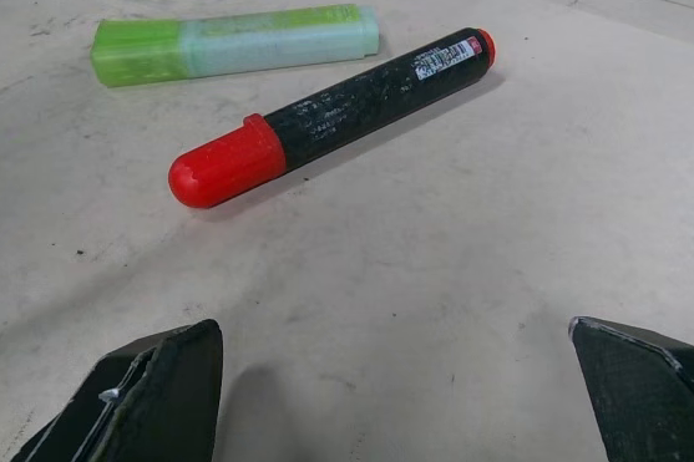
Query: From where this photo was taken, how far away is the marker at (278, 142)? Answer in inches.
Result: 5.5
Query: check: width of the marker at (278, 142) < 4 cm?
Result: Yes.
